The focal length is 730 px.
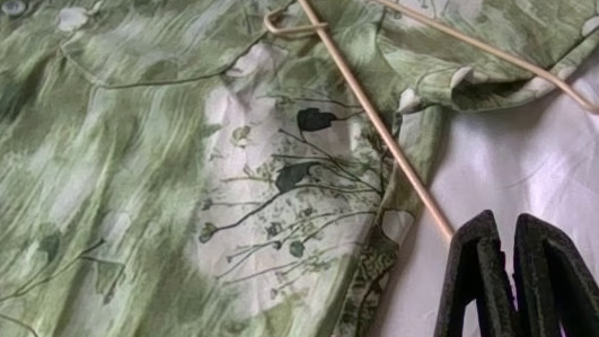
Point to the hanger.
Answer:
(521, 70)

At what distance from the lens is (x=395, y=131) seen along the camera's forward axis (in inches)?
15.20

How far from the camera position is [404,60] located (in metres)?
0.397

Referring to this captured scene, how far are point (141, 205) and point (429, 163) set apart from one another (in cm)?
14.2

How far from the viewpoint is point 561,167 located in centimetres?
35.1

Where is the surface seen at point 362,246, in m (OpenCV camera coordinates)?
(0.029, 0.035, 0.328)

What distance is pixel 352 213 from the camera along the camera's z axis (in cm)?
33.9

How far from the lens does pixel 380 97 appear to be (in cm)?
40.7

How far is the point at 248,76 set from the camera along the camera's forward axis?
41.3 centimetres

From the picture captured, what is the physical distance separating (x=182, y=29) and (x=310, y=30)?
0.074m

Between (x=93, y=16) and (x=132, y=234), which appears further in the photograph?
(x=93, y=16)

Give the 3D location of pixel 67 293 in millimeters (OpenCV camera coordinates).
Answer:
(-101, 57, 347)

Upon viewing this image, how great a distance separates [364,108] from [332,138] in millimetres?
29

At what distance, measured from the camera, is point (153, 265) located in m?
0.347

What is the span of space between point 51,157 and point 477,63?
23.1 cm

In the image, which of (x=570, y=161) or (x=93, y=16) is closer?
(x=570, y=161)

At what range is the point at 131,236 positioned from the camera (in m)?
0.362
